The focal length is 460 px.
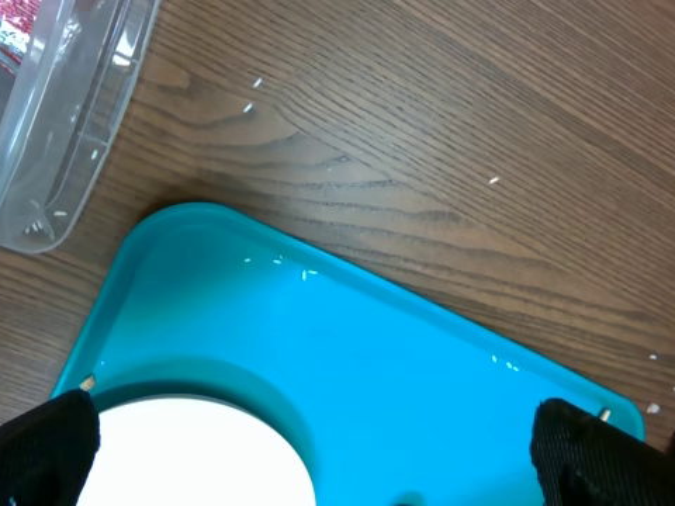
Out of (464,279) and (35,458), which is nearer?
(35,458)

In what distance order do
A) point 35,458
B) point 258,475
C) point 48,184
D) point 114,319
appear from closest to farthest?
point 35,458 → point 48,184 → point 114,319 → point 258,475

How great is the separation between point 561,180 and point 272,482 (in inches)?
11.01

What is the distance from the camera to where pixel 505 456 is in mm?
355

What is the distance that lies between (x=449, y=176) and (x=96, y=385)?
257mm

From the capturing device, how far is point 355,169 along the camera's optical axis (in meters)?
0.281

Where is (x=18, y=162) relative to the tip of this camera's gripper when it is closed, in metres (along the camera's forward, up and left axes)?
(0.059, 0.066, 0.106)

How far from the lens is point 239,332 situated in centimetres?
28.6

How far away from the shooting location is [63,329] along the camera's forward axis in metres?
0.266

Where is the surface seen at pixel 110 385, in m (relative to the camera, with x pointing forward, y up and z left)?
(0.276, -0.082, 0.141)

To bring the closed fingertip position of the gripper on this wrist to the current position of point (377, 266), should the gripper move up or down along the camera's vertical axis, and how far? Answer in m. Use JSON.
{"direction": "up", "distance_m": 0.025}

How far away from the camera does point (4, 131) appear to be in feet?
0.477

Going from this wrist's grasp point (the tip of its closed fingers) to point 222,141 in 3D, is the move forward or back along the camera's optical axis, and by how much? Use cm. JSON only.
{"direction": "forward", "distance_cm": 16.6}

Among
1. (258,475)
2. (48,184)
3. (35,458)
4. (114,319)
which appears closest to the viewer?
(35,458)

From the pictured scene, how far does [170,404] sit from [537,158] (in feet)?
0.922

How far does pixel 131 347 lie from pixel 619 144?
345mm

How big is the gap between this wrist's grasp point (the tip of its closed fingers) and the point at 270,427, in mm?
211

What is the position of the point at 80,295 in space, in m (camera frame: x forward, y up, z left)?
(0.263, -0.025, 0.152)

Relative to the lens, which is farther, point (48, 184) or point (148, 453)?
point (148, 453)

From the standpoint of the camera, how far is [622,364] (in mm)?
362

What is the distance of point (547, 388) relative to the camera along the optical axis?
34.8 centimetres

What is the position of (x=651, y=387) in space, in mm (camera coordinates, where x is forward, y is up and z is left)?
(373, -107, -251)

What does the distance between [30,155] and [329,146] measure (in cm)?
16.2

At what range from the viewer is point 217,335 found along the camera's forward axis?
28.4 centimetres

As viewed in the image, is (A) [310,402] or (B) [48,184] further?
(A) [310,402]

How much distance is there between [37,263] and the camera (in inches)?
10.00

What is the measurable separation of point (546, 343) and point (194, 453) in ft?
0.848
